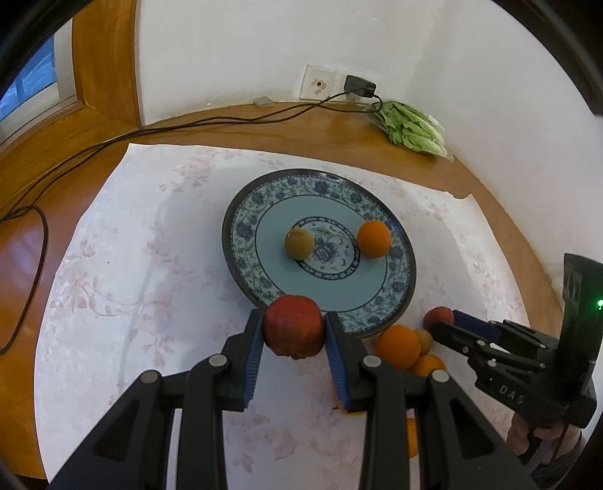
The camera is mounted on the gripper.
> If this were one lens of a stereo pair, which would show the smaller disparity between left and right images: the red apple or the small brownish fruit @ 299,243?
the small brownish fruit
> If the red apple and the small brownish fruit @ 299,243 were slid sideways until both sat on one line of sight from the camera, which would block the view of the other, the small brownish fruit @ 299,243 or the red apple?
the red apple
